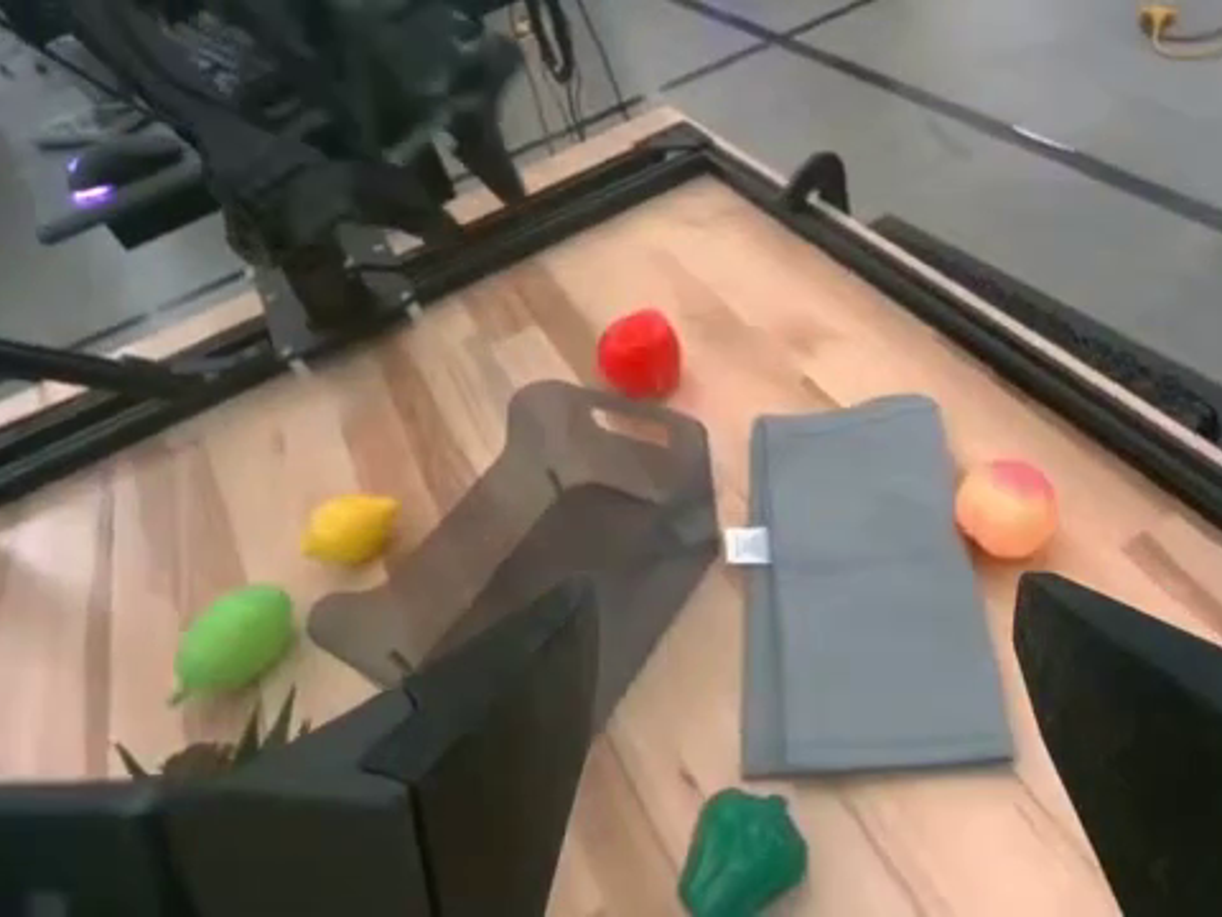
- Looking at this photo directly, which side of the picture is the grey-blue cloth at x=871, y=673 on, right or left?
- Right.
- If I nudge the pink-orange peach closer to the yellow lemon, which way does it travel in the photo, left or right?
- Left.
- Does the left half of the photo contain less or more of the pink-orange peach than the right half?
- Less.
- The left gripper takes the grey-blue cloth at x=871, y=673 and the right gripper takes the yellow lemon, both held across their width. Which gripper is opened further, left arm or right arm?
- Left arm.
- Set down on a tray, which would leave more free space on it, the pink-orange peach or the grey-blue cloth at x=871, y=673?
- The pink-orange peach.
